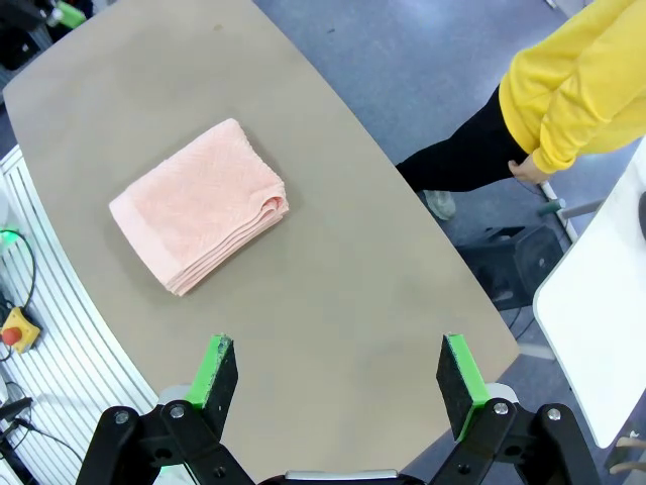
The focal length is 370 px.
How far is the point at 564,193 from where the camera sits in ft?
5.893

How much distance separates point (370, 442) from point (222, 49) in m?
0.820

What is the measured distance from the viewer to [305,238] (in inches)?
24.93

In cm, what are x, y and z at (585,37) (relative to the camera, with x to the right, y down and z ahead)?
(49.6, -40.0, 47.7)

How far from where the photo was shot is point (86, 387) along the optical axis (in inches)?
25.87

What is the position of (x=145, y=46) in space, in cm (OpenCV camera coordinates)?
(-37.6, -42.7, 62.6)

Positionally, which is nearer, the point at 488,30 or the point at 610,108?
the point at 610,108

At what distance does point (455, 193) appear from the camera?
5.467 feet

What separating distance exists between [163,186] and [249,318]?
10.32 inches

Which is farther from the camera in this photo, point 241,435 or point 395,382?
point 395,382

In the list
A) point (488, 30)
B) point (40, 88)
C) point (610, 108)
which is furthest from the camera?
point (488, 30)

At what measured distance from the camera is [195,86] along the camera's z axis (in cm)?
63.3

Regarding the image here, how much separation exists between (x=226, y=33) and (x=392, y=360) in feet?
2.390

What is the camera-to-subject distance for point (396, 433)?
61.8 centimetres

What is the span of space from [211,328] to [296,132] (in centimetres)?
38.2

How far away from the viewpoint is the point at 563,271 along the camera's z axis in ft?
2.403

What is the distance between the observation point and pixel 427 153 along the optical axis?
3.945 ft

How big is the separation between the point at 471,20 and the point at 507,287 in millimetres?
1685

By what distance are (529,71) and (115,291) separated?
36.96 inches

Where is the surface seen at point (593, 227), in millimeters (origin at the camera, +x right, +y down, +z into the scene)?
(695, -55, 765)

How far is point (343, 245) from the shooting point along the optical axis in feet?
2.108

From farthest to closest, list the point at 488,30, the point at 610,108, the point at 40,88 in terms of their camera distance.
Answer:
the point at 488,30
the point at 40,88
the point at 610,108

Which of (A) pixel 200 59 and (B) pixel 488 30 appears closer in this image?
(A) pixel 200 59
